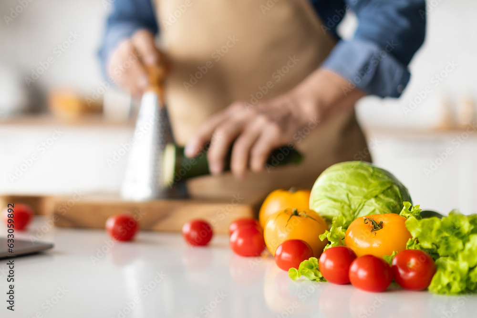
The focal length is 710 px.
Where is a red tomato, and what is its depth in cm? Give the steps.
Position in the image: (413, 269)
Endpoints: (392, 261), (432, 276)
Size in pixels = sqrt((432 - 392)^2 + (276 - 261)^2) = 43 px
Actual size: about 4.1 cm
Distance = focal length * actual size / size in pixels = 710 * 4.1 / 43 = 67.7 cm
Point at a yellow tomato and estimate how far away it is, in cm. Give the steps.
Position in the image: (377, 235)
Endpoints: (344, 239), (409, 231)
Size in pixels = sqrt((409 - 344)^2 + (239 - 231)^2) = 65 px
Actual size: about 6.5 cm
Distance = focal length * actual size / size in pixels = 710 * 6.5 / 65 = 71.0 cm
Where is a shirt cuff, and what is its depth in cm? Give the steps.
Position in the image: (369, 67)
Endpoints: (331, 52), (407, 82)
Size in pixels = sqrt((407 - 331)^2 + (82 - 52)^2) = 82 px
Actual size: about 12.7 cm
Distance = focal length * actual size / size in pixels = 710 * 12.7 / 82 = 110.0 cm
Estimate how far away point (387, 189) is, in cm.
77.7
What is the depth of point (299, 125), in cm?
111.2
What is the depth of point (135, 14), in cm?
138.0
